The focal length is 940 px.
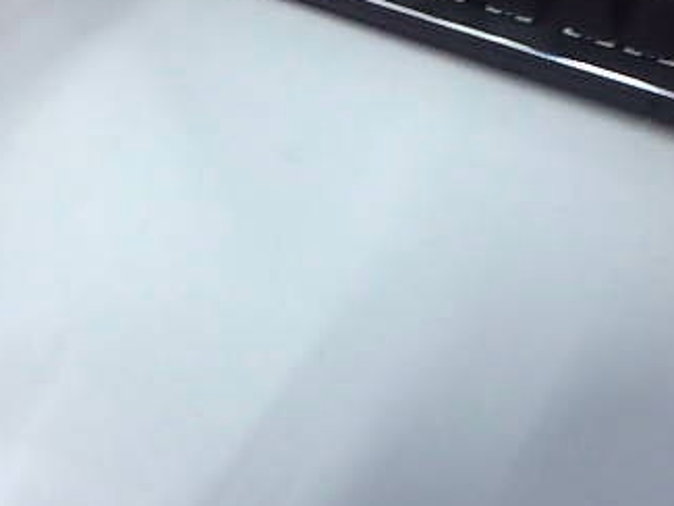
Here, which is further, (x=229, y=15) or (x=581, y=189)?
(x=229, y=15)

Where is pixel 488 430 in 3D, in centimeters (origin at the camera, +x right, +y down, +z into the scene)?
(3.9, 4.6, 24.6)

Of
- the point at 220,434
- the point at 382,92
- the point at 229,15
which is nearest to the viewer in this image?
the point at 220,434

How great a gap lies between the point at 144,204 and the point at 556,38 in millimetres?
140

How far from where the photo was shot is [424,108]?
1.010ft

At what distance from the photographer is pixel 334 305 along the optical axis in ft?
0.90

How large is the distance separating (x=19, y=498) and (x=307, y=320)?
8.9 centimetres

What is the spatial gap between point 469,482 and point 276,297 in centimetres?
7.9

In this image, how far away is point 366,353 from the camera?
265 millimetres

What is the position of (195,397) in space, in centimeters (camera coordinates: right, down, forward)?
(-3.9, 4.0, 26.7)

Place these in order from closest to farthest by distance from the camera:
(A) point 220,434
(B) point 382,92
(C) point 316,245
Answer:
1. (A) point 220,434
2. (C) point 316,245
3. (B) point 382,92

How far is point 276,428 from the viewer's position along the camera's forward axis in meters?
0.26

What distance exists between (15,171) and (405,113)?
0.13 m

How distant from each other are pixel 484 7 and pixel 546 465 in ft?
0.46

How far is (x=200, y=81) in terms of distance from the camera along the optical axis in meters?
0.33

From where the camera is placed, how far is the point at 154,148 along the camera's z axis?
32.0 cm

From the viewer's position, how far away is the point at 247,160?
1.016 feet

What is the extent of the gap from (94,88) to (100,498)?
15.1 centimetres

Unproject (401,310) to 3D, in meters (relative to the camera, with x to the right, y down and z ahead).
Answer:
(0.018, 0.016, 0.270)

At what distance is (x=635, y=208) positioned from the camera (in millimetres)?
273

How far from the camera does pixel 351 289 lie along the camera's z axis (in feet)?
0.91
